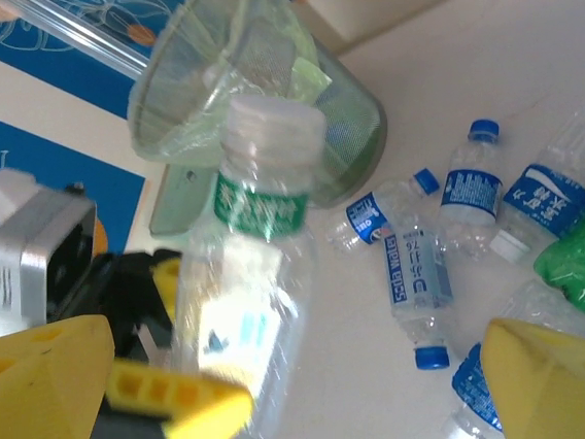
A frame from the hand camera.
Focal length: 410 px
After rotating the photo 90 degrees counterclockwise, is the green bottle located at column 583, row 264 higher or lower than the ribbed white cap located at column 265, row 125?
(1) higher
(2) lower
Answer: (1) higher
Looking from the camera, where would a wedge on the ribbed white cap located at column 265, row 125 stop it from drifting sideways into the green bottle located at column 583, row 264, right or left?
(1) right
(2) left
Answer: (1) right
If this scene were split into depth-ordered layers for compositing, would the layer for the green bottle located at column 583, row 264 sit above the layer for the ribbed white cap located at column 265, row 125?
(1) yes
(2) no
Answer: (2) no
If the green bottle located at column 583, row 264 were picked up and set down right beside the ribbed white cap located at column 265, row 125, would it have moved mostly toward the camera or away from the camera?
(1) toward the camera
(2) away from the camera
Answer: (1) toward the camera
Which of the ribbed white cap located at column 265, row 125 or the green bottle located at column 583, row 264 sits with a smaller gap to the image's upper border?
(1) the ribbed white cap
(2) the green bottle
Answer: (1) the ribbed white cap
